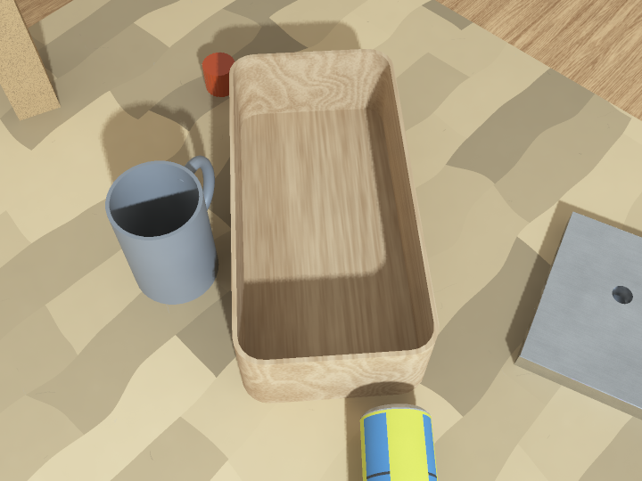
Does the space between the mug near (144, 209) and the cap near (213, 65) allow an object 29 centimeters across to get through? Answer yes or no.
no
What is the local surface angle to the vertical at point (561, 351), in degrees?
90 deg
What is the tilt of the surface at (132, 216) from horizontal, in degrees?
90 deg
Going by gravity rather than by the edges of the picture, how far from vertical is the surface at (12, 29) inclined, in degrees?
0 deg
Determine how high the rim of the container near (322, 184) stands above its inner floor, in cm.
8 centimeters
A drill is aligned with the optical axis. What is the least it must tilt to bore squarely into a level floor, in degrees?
32 deg
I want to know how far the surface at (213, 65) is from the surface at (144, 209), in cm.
19 centimeters
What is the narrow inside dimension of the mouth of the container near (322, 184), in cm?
14 centimeters
